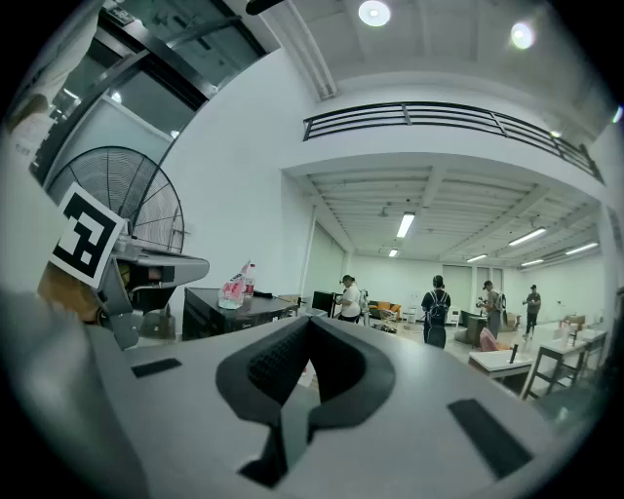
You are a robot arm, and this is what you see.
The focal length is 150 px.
1. What depth would a depth sensor at the camera report for pixel (269, 192) in m? Number only.
1.70
2. What depth would a depth sensor at the camera report for pixel (320, 279) in m? Number only.
3.79
3. What depth would a depth sensor at the camera report for pixel (320, 246) in m? Number only.
3.61
4. What depth would a depth sensor at the camera report for pixel (319, 280) in m? Number only.
3.72
5. What depth would a depth sensor at the camera report for pixel (245, 277) in m? Number only.
0.69
6. What depth would a depth sensor at the camera report for pixel (417, 132) in m? Number only.
1.13
